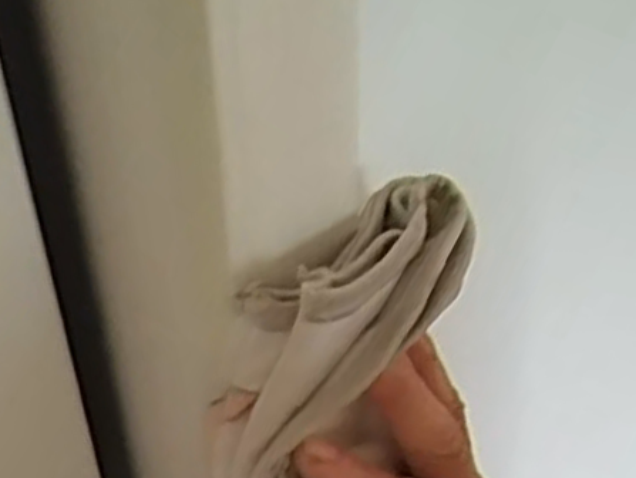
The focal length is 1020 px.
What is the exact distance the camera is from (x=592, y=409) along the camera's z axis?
6.624ft

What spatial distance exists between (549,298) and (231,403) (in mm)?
1601

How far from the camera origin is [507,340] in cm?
190.6

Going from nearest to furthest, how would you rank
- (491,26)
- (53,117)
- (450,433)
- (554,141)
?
(53,117), (450,433), (491,26), (554,141)

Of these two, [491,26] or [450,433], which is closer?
[450,433]

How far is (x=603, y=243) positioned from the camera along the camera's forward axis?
5.586 ft

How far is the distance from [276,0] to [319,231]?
70 millimetres

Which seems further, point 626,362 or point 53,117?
point 626,362

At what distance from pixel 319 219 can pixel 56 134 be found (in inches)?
3.02

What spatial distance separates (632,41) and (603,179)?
37.8 centimetres

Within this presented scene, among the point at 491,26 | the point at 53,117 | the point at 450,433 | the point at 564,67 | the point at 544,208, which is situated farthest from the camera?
the point at 544,208

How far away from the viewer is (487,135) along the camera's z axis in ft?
4.588

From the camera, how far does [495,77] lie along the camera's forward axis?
4.083 feet

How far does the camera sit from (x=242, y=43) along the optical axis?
9.17 inches

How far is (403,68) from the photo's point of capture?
3.726ft

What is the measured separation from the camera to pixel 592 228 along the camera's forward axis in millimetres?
1658

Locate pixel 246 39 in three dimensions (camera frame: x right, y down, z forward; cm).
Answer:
(-1.6, -4.5, 23.4)

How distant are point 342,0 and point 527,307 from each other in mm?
1628

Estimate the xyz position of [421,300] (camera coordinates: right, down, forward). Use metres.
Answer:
(0.027, 0.017, 0.273)

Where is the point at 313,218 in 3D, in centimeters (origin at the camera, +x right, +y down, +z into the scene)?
(-0.1, -0.6, 28.1)

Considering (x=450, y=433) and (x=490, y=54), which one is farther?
(x=490, y=54)

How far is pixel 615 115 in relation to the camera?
1392mm

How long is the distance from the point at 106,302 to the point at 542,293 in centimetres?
157.2
